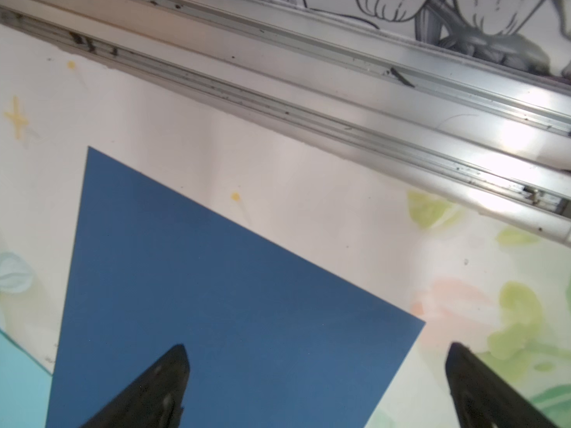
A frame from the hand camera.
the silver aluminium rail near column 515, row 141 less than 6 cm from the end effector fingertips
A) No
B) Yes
A)
